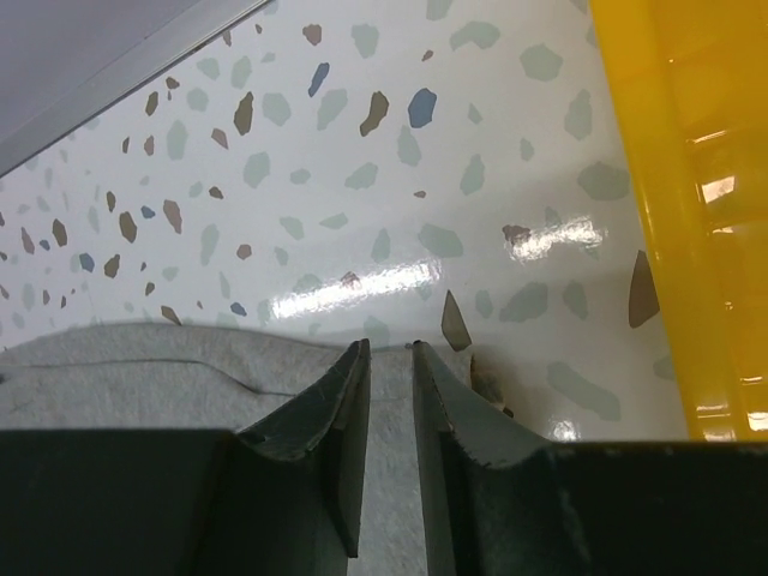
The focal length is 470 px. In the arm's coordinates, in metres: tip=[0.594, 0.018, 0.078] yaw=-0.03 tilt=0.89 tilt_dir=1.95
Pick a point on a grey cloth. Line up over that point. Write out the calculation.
Grey cloth: at (124, 375)
Going straight down, the gripper lands at: (451, 326)
Offset right in the image ≈ -0.220 m
Offset up in the image ≈ -0.047 m
Image right, in the arm's axes = (cos(yaw), sin(yaw)) = (cos(-0.03), sin(-0.03)) = (1.000, -0.030)
Image up, in the arm's axes = (-sin(yaw), cos(yaw)) = (0.030, 1.000)
Move = offset right × image right + offset up × image up = -0.220 × (1.000, -0.030) + (-0.047) × (0.030, 1.000) = (-0.221, -0.040) m
Goal = tip + move = (0.594, 0.018) + (-0.221, -0.040) = (0.373, -0.022) m
Distance to move = √((-0.221)² + (-0.040)²) = 0.225 m
Lined up before moving (within 0.02 m)? 0.225 ≥ 0.02, so no
